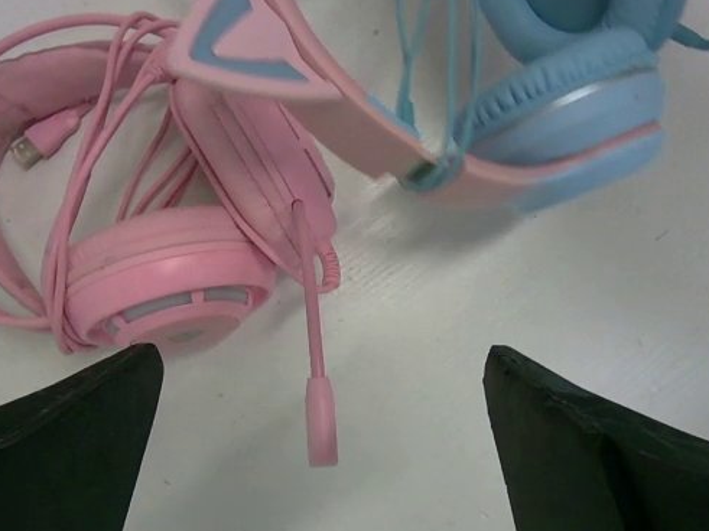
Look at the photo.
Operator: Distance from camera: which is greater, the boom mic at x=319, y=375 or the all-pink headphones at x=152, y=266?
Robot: The all-pink headphones.
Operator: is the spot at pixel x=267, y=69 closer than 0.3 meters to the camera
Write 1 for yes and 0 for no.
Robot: 1
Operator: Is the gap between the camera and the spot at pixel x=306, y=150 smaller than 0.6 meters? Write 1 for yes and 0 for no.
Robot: 1
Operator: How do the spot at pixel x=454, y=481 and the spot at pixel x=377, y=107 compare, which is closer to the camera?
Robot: The spot at pixel x=377, y=107.
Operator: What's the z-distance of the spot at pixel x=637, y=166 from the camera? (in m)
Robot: 0.224 meters.
